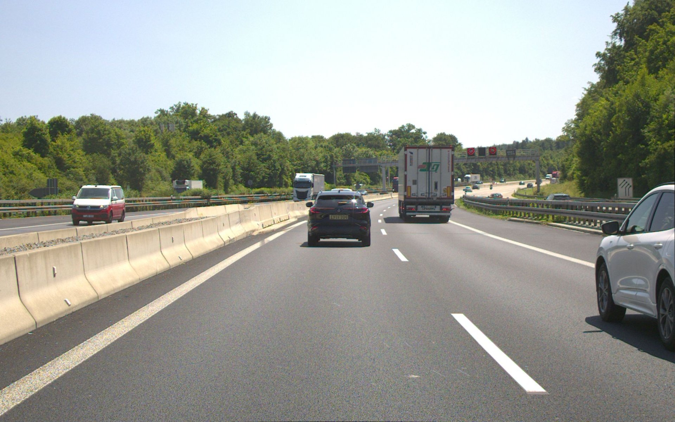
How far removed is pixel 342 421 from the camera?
26.6 feet

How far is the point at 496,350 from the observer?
38.8 feet

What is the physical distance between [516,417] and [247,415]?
1853mm

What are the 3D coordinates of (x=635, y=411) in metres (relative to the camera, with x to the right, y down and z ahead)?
(2.14, 1.45, 8.59)

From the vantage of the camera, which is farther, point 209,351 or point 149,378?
point 209,351

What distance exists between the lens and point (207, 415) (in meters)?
8.18

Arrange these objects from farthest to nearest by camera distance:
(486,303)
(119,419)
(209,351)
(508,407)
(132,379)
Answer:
(486,303) > (209,351) > (132,379) > (508,407) > (119,419)

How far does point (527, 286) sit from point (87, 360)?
1036cm

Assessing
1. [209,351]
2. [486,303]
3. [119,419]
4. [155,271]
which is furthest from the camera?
[155,271]

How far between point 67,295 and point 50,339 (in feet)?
7.88

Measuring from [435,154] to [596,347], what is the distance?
4936 cm

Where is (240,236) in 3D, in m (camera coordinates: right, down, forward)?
(-2.80, 0.87, 35.62)

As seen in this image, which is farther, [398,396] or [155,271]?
[155,271]

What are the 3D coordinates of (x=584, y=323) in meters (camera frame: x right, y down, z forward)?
(2.98, 1.38, 14.41)

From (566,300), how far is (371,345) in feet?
19.9

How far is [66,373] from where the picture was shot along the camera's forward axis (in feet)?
33.2

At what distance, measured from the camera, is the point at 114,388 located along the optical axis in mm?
9350

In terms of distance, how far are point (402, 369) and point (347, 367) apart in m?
0.49

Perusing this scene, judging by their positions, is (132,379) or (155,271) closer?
(132,379)

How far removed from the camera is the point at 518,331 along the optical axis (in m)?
13.4

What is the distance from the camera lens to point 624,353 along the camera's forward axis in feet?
39.2

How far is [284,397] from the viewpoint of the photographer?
8.93 metres

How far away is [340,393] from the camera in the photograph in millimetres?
9199
